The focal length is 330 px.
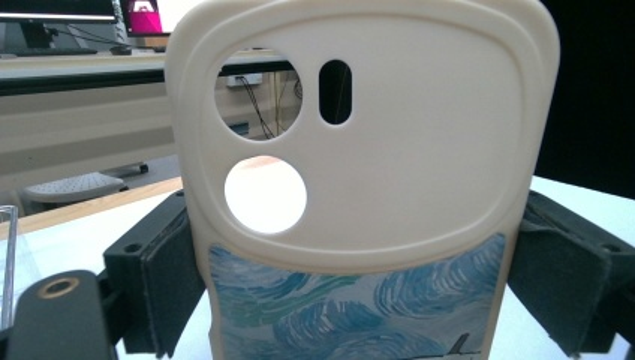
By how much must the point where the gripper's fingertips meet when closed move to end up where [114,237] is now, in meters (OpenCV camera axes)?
(-0.222, 0.055, 0.224)

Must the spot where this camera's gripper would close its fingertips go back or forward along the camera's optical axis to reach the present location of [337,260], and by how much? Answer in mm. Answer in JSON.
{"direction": "back", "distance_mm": 40}

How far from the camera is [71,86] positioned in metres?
0.91

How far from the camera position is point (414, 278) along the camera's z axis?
0.07 m

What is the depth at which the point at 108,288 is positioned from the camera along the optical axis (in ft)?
0.21

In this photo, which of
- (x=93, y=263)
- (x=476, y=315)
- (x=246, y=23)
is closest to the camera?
(x=246, y=23)

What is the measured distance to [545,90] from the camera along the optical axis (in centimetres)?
6.4

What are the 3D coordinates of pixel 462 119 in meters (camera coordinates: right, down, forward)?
(0.029, -0.012, 0.065)

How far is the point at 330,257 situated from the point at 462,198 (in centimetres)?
3.2

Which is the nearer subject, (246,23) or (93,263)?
(246,23)

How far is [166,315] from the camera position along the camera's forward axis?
0.232ft

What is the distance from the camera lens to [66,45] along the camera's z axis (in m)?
1.61

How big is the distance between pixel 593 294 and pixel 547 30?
0.170ft

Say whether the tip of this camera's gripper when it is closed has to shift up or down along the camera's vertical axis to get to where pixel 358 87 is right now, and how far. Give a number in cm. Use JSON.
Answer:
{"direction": "up", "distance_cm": 2.4}

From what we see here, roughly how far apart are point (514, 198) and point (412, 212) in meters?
0.02

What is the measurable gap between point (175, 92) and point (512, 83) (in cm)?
6.7

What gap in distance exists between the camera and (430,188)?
69mm

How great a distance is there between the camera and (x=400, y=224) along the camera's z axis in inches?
2.81

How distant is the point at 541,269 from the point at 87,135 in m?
1.51

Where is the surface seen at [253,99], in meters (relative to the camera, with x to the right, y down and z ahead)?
(-0.321, -0.404, 1.650)

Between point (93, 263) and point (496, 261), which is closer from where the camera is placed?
point (496, 261)

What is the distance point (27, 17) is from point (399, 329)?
6.103 feet

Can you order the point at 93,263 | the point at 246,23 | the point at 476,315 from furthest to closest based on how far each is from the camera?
the point at 93,263 → the point at 476,315 → the point at 246,23

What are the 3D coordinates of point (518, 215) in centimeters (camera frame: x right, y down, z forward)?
(4.6, 0.8, 7.4)

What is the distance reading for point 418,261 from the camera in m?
0.07

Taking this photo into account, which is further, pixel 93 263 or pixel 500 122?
pixel 93 263

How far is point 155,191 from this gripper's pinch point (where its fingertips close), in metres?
0.44
